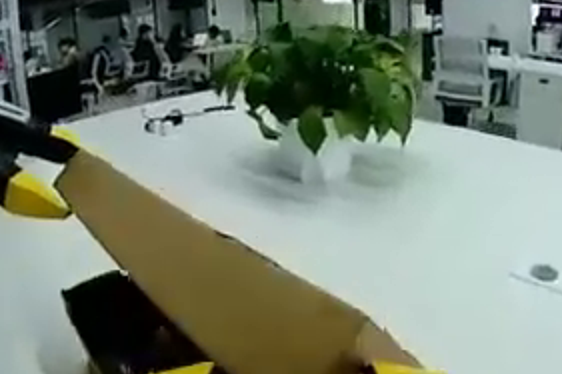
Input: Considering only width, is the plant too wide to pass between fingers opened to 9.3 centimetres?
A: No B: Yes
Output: B: Yes
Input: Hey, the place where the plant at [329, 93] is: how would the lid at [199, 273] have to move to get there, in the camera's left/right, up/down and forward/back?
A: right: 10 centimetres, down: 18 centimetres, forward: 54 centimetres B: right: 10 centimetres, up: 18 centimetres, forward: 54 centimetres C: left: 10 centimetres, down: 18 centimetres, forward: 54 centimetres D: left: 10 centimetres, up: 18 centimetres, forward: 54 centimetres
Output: B: right: 10 centimetres, up: 18 centimetres, forward: 54 centimetres
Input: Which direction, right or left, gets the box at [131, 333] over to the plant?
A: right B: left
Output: A: right
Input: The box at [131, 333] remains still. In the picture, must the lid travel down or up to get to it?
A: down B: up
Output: A: down
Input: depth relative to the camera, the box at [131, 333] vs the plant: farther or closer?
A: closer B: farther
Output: A: closer
